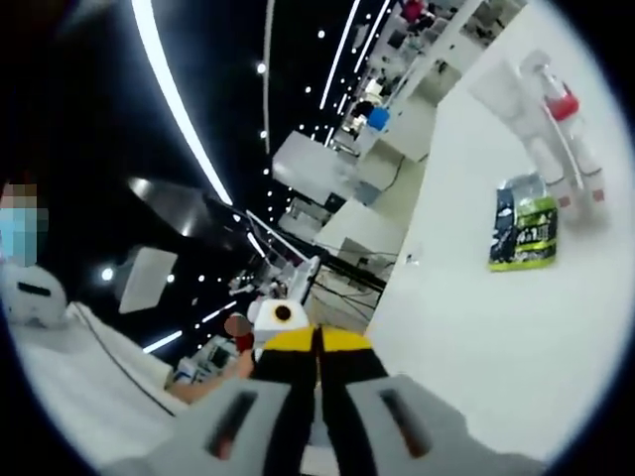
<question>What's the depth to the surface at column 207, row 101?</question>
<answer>2.029m</answer>
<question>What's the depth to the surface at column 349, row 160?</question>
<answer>3.971m</answer>
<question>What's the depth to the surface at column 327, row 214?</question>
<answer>5.169m</answer>
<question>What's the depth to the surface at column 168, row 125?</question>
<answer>1.634m</answer>
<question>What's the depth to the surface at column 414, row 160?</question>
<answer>2.732m</answer>
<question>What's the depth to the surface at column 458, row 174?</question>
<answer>0.405m</answer>
